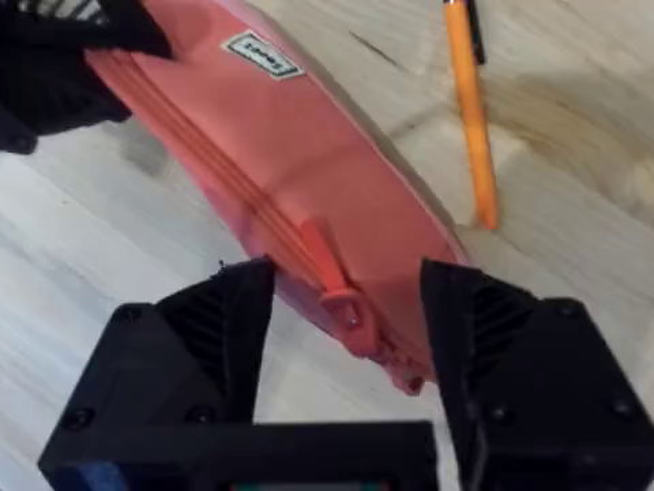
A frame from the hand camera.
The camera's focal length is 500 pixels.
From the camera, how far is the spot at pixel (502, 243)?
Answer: It's roughly 26.3 cm from the lens.
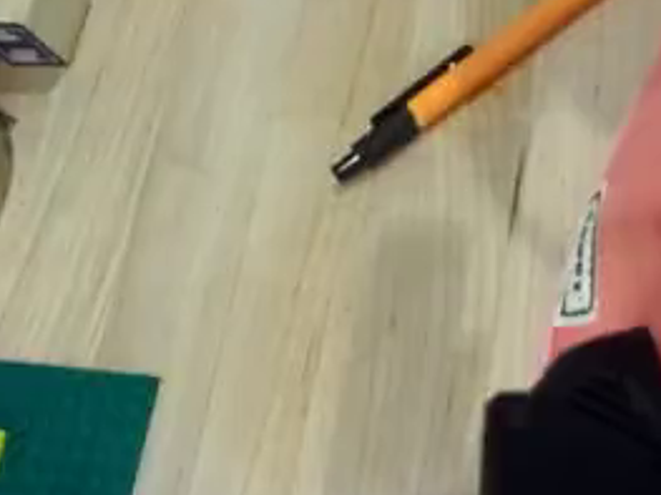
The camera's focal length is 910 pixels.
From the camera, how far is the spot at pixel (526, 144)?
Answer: It's roughly 29.8 cm from the lens.
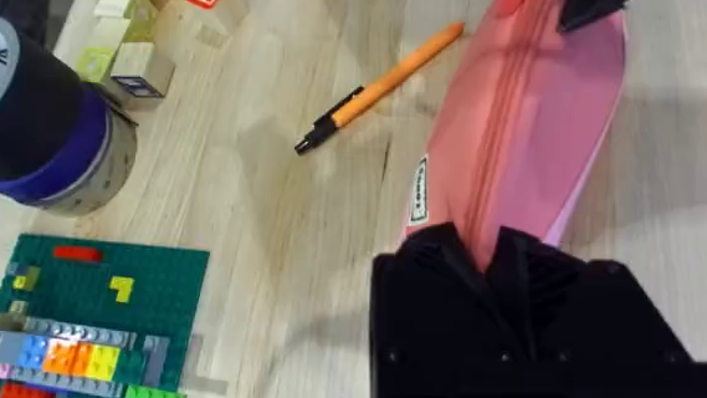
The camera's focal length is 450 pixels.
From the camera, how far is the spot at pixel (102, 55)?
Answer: It's roughly 34.9 cm from the lens.
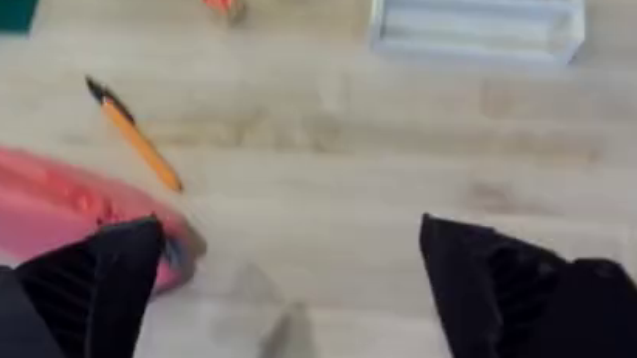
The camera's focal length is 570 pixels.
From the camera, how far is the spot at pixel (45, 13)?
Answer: It's roughly 55.4 cm from the lens.
